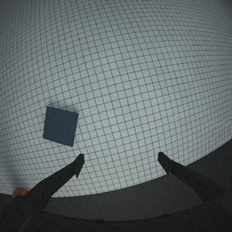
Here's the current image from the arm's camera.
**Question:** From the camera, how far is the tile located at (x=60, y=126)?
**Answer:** 20.5 cm.

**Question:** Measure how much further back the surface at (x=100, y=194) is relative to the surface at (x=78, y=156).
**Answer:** 79.7 cm.

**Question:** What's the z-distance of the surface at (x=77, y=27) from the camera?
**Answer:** 19.5 cm.

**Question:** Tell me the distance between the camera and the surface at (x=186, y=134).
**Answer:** 22.9 cm.

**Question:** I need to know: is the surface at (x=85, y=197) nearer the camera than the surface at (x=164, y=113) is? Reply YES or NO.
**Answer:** NO.

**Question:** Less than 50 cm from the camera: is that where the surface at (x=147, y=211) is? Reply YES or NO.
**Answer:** NO.

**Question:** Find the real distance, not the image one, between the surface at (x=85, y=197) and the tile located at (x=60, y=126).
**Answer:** 104.6 cm.

